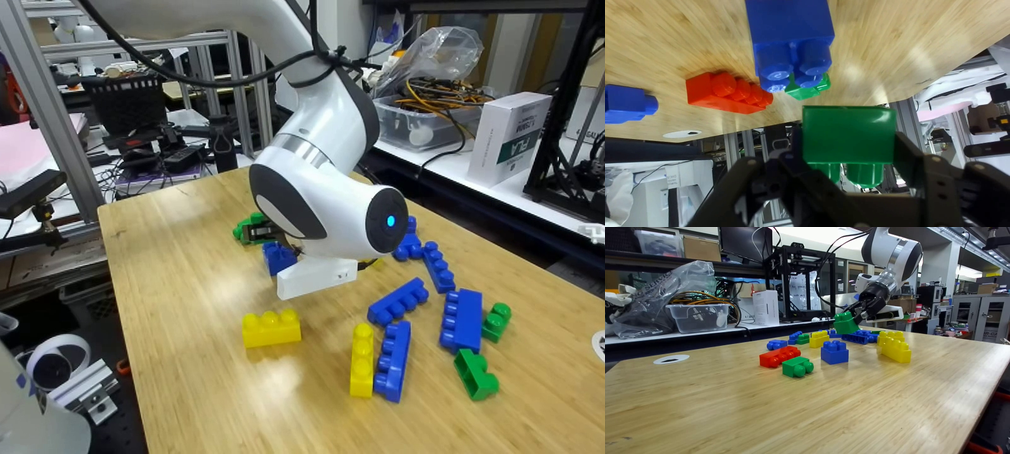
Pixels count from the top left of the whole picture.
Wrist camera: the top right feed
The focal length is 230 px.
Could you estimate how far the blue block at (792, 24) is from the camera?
0.175 m.
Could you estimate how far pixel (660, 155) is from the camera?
0.879 m.
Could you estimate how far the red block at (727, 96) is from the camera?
0.301 m.
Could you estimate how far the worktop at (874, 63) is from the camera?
0.357 m.
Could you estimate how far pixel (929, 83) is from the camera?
0.562 m.
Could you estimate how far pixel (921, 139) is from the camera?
0.780 m.
